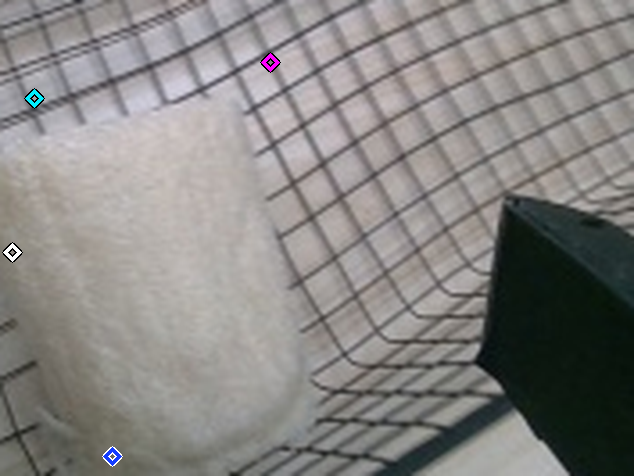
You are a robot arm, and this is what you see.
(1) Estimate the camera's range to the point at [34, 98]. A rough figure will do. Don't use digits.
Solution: Two hundred seven millimetres
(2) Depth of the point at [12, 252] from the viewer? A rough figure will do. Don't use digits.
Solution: One hundred forty-eight millimetres
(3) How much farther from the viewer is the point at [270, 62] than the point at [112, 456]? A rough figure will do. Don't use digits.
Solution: Ninety-one millimetres
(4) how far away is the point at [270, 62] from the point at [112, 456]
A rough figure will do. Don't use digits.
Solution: One hundred thirty-six millimetres
